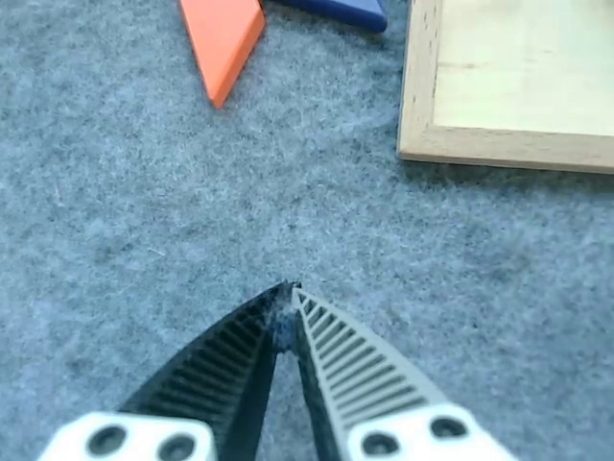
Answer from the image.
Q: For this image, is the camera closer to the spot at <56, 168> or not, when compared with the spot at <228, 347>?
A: Nope
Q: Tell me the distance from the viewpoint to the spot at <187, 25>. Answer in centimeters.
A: Around 13.9 centimeters
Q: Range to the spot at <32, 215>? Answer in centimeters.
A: Around 14.6 centimeters
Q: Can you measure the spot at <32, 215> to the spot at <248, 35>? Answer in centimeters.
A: Around 9.3 centimeters
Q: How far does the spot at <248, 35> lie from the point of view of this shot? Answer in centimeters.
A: Around 13.9 centimeters
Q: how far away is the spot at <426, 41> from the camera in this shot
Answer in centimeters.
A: Around 13.3 centimeters
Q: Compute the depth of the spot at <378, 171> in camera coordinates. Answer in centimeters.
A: Around 13.7 centimeters
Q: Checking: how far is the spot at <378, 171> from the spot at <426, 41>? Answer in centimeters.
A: Around 4.2 centimeters
